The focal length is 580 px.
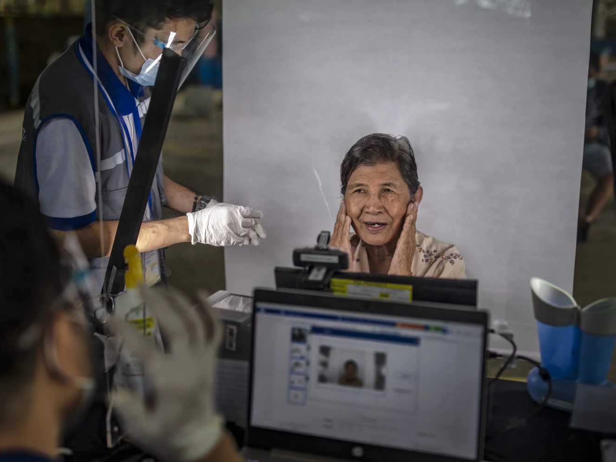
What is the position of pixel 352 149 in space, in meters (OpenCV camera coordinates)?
(0.16, -0.29, 2.05)

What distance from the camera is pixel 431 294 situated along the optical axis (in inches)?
47.2

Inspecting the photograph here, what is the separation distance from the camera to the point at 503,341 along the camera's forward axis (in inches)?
76.7

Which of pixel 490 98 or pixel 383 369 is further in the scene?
pixel 490 98

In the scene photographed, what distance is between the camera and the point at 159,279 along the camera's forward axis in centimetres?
217

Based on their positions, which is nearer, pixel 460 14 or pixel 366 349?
pixel 366 349

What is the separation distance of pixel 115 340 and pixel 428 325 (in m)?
0.77

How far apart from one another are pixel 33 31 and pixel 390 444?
14354 millimetres

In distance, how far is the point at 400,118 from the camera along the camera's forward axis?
199cm

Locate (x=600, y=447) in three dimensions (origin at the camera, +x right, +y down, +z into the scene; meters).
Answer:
(0.63, 0.47, 1.26)

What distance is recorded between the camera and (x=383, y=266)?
83.0 inches

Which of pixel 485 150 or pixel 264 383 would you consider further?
pixel 485 150

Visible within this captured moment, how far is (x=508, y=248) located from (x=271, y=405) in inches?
47.1

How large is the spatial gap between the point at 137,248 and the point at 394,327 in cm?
121

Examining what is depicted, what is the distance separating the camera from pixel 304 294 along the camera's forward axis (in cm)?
106

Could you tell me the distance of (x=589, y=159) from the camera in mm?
1859

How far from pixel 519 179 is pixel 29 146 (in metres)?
1.64

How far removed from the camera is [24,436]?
0.62 meters

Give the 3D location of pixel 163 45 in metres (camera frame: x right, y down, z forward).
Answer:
(-0.49, -0.62, 1.94)

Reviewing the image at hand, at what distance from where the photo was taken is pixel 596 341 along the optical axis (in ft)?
4.57

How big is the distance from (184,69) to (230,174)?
42cm
